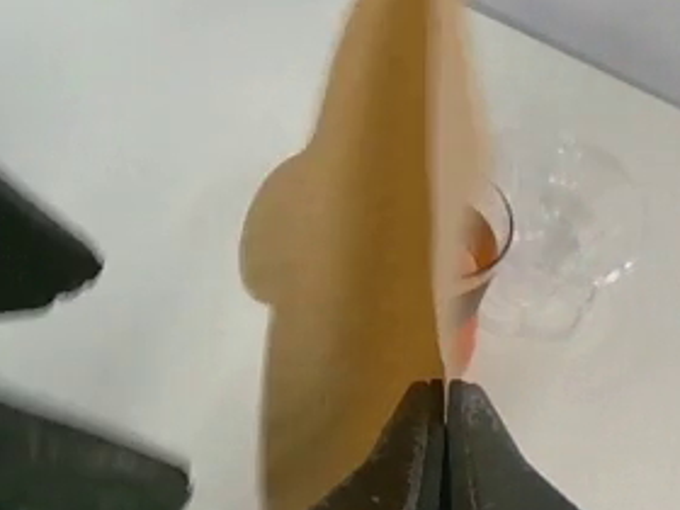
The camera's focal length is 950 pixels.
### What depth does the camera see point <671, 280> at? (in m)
0.616 m

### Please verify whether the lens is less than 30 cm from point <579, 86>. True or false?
false

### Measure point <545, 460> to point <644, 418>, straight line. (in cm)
7.3 cm

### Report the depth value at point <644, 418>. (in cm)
55.6 cm

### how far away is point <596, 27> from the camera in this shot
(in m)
0.713 m

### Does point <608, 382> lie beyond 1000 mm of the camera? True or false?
false

